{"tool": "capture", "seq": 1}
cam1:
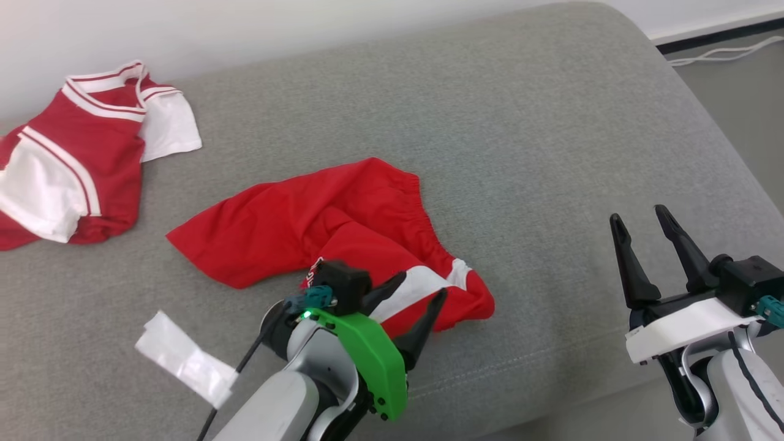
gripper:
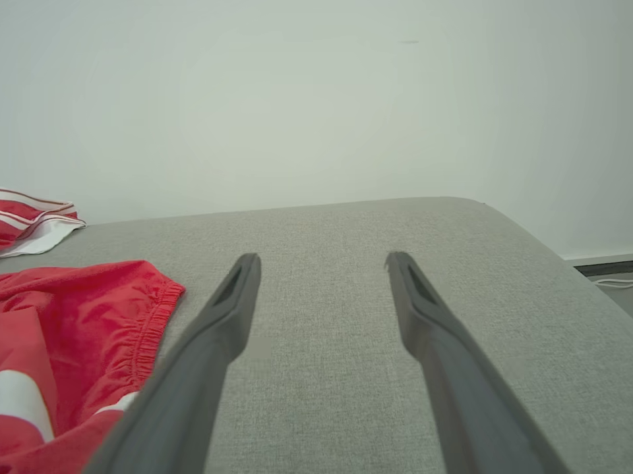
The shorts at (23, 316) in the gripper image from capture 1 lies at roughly 22.9 cm from the camera.
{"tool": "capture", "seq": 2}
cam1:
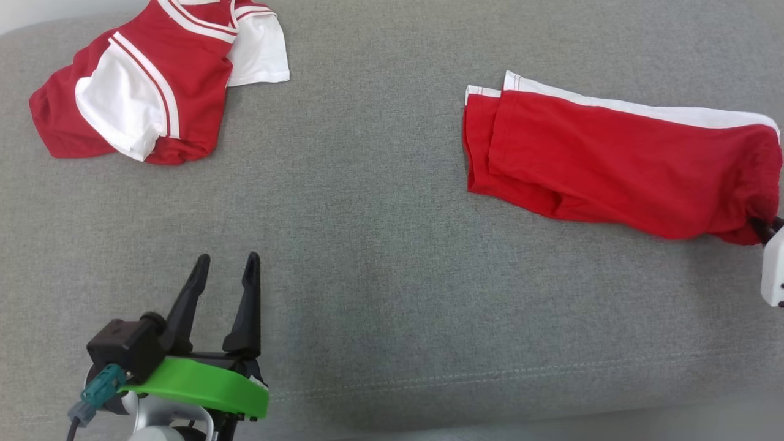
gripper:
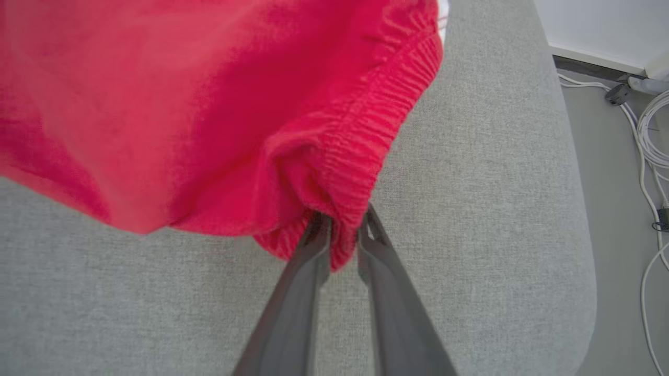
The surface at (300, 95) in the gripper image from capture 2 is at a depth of 11.5 cm.
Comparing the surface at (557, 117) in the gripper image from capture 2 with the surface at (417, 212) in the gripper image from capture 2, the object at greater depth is the surface at (557, 117) in the gripper image from capture 2.
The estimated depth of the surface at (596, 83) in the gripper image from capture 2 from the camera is 71.1 cm.
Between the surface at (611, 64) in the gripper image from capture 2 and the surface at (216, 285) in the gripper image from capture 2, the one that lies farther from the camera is the surface at (611, 64) in the gripper image from capture 2.
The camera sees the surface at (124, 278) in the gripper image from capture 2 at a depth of 11.5 cm.
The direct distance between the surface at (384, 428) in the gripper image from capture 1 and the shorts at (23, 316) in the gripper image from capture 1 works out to 26.7 cm.
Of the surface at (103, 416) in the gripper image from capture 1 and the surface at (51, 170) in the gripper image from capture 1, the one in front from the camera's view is the surface at (103, 416) in the gripper image from capture 1.
